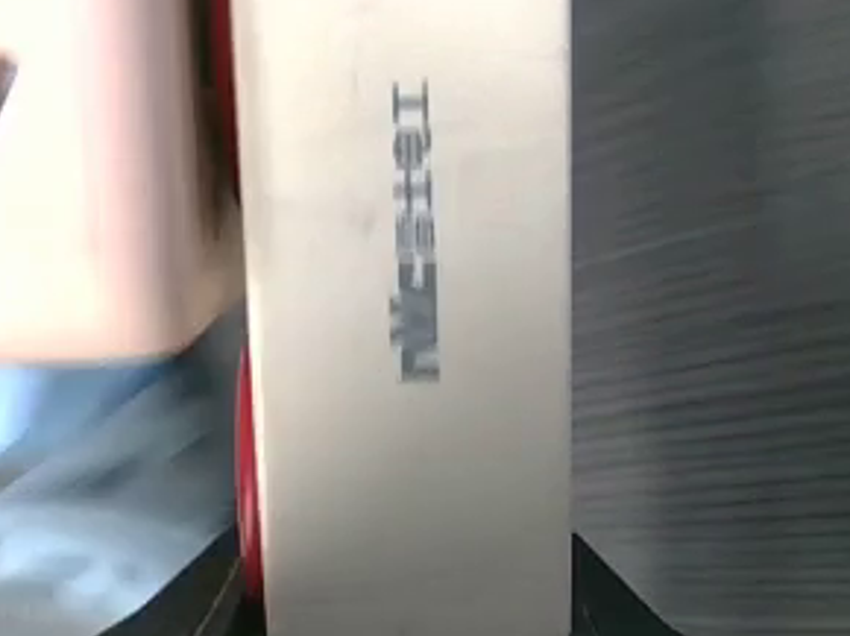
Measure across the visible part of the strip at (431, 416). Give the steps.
True size ~ 2.8 cm
Edge pixels: (256, 416), (567, 416)
Size in pixels = 567 - 256 = 311 px
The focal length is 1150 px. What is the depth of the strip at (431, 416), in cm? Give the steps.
Depth = focal length * true size / size in pixels = 1150 * 2.8 / 311 = 10.4 cm
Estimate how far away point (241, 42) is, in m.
0.10
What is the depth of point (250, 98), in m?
0.10
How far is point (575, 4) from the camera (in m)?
0.16
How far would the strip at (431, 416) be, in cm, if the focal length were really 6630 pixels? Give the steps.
Depth = focal length * true size / size in pixels = 6630 * 2.8 / 311 = 59.7 cm
